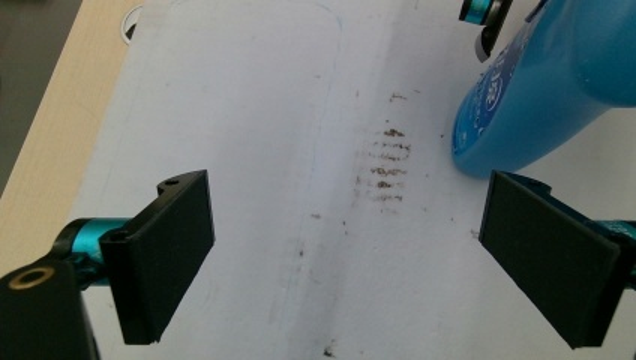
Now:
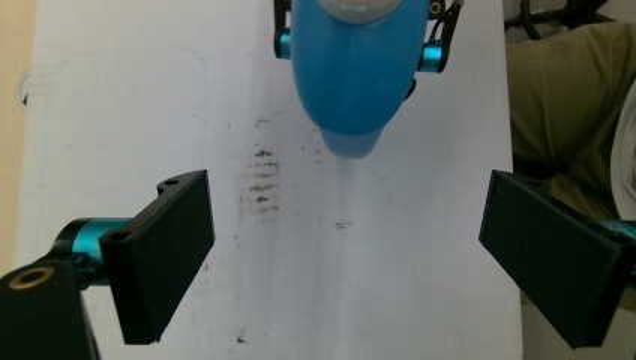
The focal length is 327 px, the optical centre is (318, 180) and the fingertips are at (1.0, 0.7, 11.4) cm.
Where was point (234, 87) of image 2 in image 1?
[370, 55]
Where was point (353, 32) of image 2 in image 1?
out of view
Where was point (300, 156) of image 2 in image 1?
[438, 145]
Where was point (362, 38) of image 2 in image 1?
out of view
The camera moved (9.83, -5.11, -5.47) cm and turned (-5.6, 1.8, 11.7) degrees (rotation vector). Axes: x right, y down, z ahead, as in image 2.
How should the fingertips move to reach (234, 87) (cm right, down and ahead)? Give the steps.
Same point in image 1: (370, 55)
Lens distortion: small
Corrected for the turn = (370, 55) rotated by (5.6, -1.8, -11.7) degrees = (331, 10)
Shift in x = 331 − 234 = 97 px
Pixels from centre = 331 − 318 = 13 px
Depth = (focal length × move right − pixels from centre × move ahead) ÷ shift = (327 × 9.83 − 13 × (-5.47)) ÷ 97 = (3214.41 − (-71.11)) ÷ 97 = 3285.52 ÷ 97 = 33.9 cm
Right of the camera = (x − centre x) × depth ÷ focal length = (234 − 318) × 33.9 ÷ 327 = -8.7 cm
Down from the camera = (y − centre y) × depth ÷ focal length = (87 − 180) × 33.9 ÷ 327 = -9.6 cm
Offset = (right, down, depth) − fingertips = (-8.7, -9.6, 33.9) − (1.0, 0.7, 11.4) = (-9.7, -10.3, 22.5) cm
Would closing now pinch that exact spot? no
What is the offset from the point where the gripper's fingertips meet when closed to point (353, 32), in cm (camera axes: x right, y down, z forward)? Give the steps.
Same point in image 1: out of view, so can't triangulate
Depth by eye ≈ 13.8 cm
Right of the camera = (x − centre x) × depth ÷ focal length = (353 − 318) × 13.8 ÷ 327 = 1.5 cm
Down from the camera = (y − centre y) × depth ÷ focal length = (32 − 180) × 13.8 ÷ 327 = -6.2 cm
Offset = (right, down, depth) − fingertips = (1.5, -6.2, 13.8) − (1.0, 0.7, 11.4) = (0.5, -6.9, 2.4) cm
Would closing now pinch that exact spot? no
